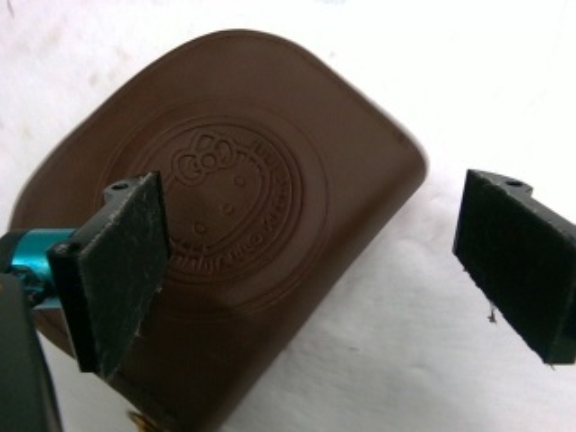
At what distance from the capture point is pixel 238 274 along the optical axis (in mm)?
105

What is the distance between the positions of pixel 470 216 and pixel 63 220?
11.3cm

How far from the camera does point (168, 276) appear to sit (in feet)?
0.350

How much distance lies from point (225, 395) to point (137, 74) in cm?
11.5

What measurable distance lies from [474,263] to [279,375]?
59mm

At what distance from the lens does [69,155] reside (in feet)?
0.411

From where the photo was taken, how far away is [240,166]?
4.69 inches

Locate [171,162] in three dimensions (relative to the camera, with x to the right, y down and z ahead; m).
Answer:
(-0.037, -0.017, 0.122)

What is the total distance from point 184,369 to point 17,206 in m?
0.075

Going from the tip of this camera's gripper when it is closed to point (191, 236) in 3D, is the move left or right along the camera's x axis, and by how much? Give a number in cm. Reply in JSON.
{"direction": "left", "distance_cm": 3.4}

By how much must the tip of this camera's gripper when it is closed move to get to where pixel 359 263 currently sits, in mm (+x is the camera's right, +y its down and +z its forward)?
(14, 8, 3)

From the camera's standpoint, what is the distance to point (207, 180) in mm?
118

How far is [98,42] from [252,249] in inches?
4.53

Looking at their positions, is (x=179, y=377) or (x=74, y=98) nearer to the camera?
(x=179, y=377)

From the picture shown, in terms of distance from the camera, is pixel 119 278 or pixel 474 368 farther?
pixel 474 368

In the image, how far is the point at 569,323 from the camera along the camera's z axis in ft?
0.225

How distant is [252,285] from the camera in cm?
10.5

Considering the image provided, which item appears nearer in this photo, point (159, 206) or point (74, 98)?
point (159, 206)

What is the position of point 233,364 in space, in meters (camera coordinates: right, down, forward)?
(-0.014, 0.038, 0.099)

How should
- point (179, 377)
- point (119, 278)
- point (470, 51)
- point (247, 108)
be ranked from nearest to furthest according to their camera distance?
point (119, 278), point (179, 377), point (247, 108), point (470, 51)

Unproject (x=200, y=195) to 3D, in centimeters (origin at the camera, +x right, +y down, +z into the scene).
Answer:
(-2.6, -0.6, 11.6)

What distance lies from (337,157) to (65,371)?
0.099 meters

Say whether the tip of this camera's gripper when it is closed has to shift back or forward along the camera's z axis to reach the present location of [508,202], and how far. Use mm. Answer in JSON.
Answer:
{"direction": "back", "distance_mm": 31}

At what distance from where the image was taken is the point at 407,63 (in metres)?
0.149

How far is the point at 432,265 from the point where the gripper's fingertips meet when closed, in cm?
4.0

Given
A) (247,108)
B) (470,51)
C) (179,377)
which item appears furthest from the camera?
(470,51)

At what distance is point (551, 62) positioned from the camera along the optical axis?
0.486 feet
